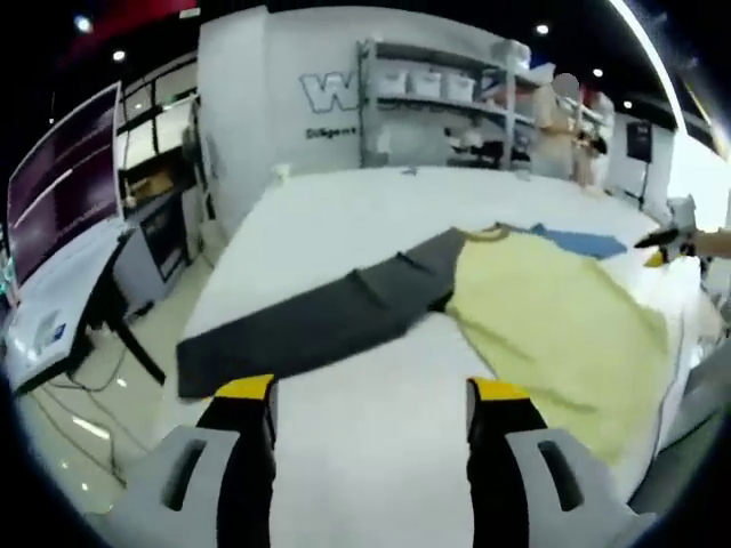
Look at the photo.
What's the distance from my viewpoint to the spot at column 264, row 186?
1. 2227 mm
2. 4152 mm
1.
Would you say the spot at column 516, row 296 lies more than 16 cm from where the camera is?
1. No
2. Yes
2.
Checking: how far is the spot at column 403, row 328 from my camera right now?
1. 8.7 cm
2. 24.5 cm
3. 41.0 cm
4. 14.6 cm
2.
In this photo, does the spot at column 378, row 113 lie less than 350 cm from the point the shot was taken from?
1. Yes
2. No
1.
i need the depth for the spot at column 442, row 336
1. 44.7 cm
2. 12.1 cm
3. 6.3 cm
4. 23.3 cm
4.
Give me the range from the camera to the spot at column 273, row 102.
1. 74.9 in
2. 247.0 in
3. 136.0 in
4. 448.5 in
1.
